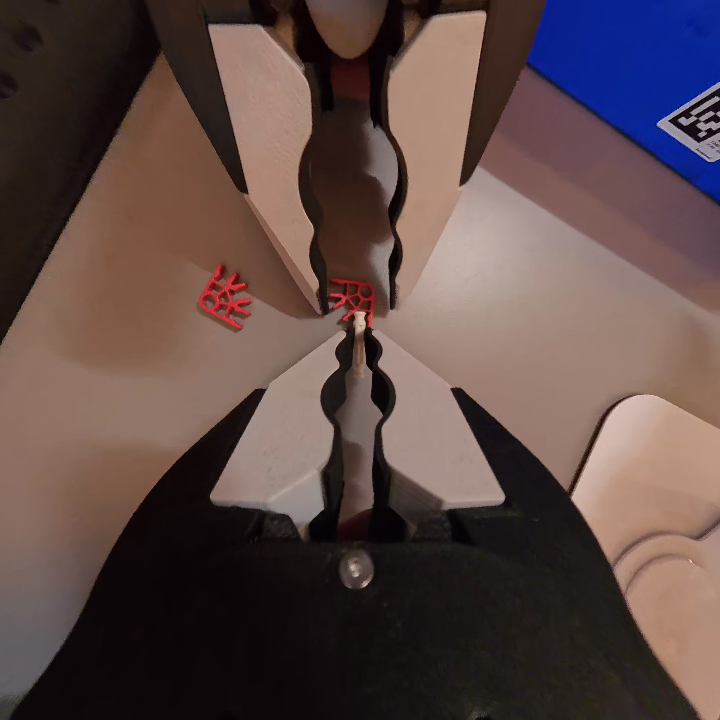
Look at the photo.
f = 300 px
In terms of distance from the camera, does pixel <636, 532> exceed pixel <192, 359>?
yes
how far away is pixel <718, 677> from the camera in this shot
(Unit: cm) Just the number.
19.7
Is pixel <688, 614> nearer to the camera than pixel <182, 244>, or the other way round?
pixel <182, 244>
